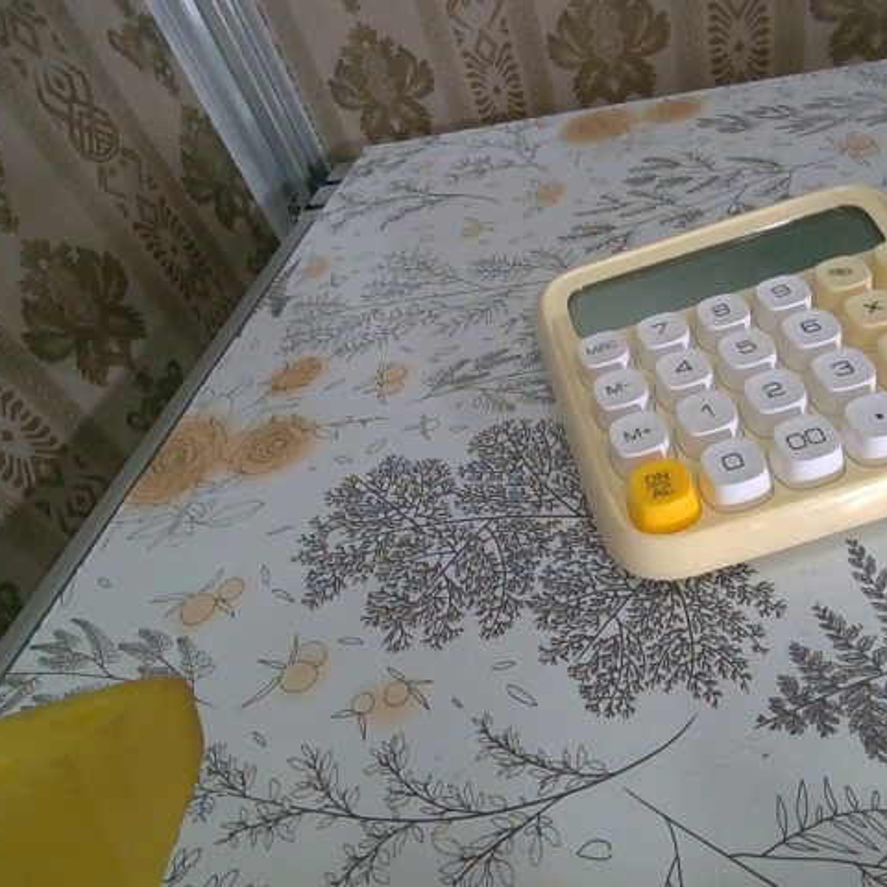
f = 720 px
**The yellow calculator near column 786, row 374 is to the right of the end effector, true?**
yes

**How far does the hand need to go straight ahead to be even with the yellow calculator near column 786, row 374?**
Estimated 11.2 cm.

